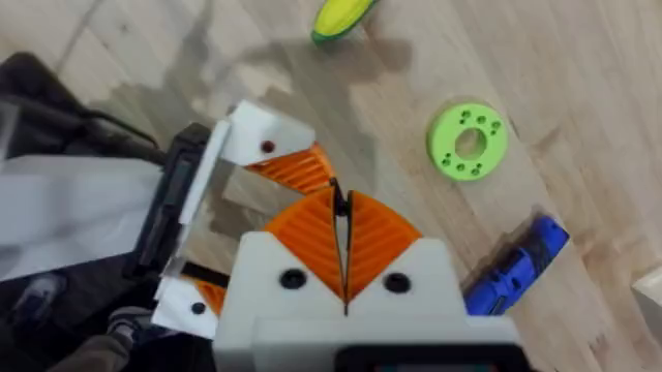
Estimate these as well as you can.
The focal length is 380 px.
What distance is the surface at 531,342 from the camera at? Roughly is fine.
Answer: 54 cm
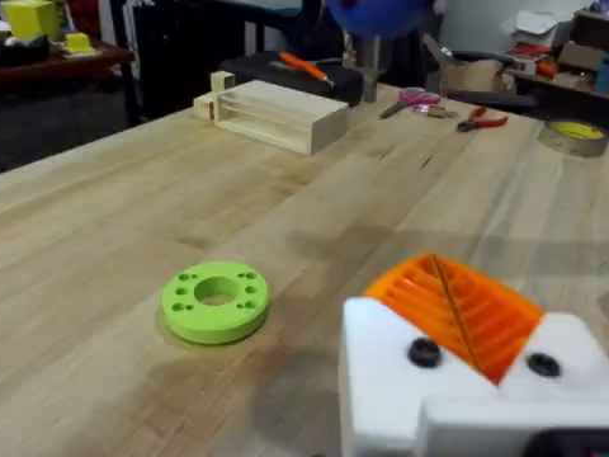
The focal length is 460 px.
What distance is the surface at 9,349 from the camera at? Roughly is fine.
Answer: 36 cm
